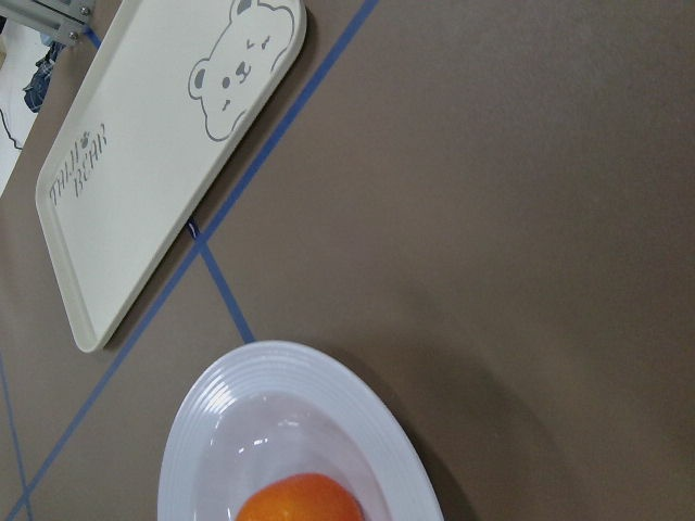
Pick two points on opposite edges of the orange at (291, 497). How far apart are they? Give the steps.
Physical size ≈ 5.4 cm
Edges: (251, 497), (353, 497)
Size in the image = 353 - 251 = 102 px
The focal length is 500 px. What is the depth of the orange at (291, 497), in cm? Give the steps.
Distance from the camera = focal length · physical size / size in the image = 500 · 5.4 / 102 = 26.5 cm
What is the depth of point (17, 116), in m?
1.031
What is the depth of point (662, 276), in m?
0.205
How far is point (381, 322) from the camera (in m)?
0.288
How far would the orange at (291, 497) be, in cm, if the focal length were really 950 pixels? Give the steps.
Distance from the camera = focal length · physical size / size in the image = 950 · 5.4 / 102 = 50.3 cm
